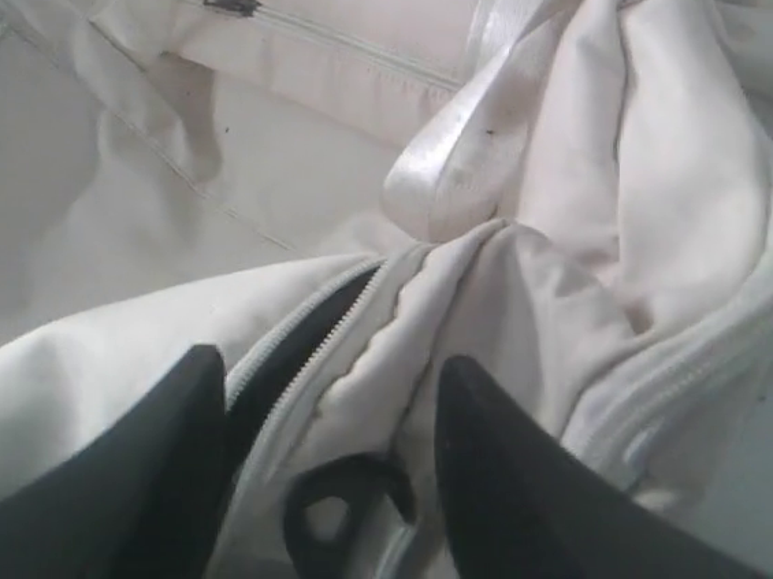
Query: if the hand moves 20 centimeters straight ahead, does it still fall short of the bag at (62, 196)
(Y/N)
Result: Y
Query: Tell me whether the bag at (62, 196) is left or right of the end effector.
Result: Pretty sure it's left.
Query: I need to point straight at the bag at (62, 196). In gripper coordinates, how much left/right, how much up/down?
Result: Shift 14.8 centimeters left and 4.7 centimeters down.
